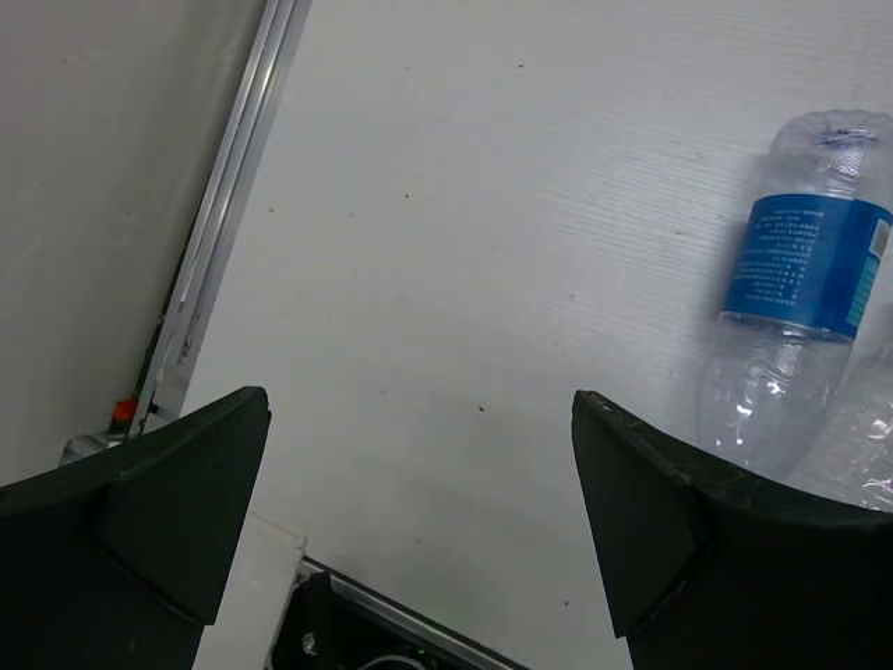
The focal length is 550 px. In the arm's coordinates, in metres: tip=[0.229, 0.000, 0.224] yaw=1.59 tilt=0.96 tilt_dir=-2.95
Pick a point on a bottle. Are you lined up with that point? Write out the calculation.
Bottle: pixel (814, 244)
Going straight down, the gripper lands at: (508, 383)
Gap right in the picture ≈ 0.156 m
Gap up in the picture ≈ 0.070 m
Picture right, in the arm's axes = (cos(yaw), sin(yaw)) = (cos(1.59), sin(1.59)) = (-0.019, 1.000)
Picture up, in the arm's axes = (-sin(yaw), cos(yaw)) = (-1.000, -0.019)
Move = gap right × picture right + gap up × picture up = 0.156 × (-0.019, 1.000) + 0.070 × (-1.000, -0.019) = (-0.073, 0.155) m
New position = tip + move = (0.229, 0.000) + (-0.073, 0.155) = (0.156, 0.155) m
Length of the move = √((-0.073)² + 0.155²) = 0.171 m
Lined up (within 0.02 m)? 0.171 ≥ 0.02, so no
